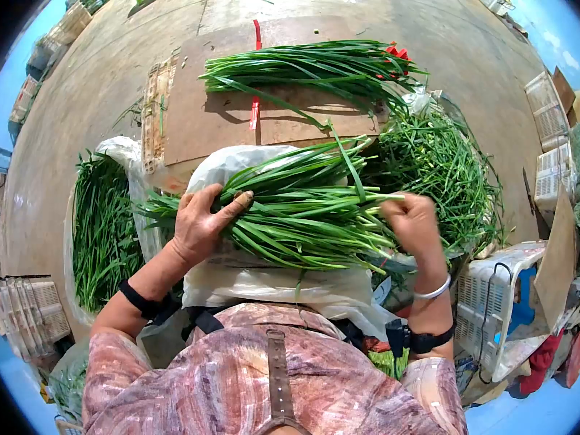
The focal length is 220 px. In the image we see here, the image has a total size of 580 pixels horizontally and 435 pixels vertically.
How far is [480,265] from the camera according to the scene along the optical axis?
24.20 inches

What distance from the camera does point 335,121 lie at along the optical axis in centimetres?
39.8

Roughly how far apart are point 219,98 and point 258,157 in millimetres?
198

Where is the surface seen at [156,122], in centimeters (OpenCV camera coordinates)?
(-33.0, -23.3, 43.7)

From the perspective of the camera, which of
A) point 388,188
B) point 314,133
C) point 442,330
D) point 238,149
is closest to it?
point 442,330

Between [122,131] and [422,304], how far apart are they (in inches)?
53.93

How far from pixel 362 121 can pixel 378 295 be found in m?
0.631

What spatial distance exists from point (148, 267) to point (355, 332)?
37.9 cm

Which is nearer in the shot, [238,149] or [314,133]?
[238,149]

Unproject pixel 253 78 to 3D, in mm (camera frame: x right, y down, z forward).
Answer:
(-80, -286, 389)

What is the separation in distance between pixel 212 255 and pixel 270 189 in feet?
0.491

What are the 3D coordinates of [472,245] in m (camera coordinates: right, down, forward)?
(0.550, 0.086, 0.503)

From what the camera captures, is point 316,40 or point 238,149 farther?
point 316,40

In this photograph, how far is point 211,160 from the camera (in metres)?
0.356

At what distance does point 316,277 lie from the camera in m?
0.340

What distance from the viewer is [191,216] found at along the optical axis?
0.995ft

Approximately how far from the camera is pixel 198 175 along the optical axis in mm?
354

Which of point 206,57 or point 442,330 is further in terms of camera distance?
point 206,57

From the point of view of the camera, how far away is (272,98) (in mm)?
401

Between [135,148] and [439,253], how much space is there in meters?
0.718

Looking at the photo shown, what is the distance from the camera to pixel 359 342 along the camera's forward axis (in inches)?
14.90

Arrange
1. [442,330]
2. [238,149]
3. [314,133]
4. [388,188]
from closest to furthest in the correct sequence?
[442,330] → [238,149] → [314,133] → [388,188]

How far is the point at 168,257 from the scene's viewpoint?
29.9 centimetres
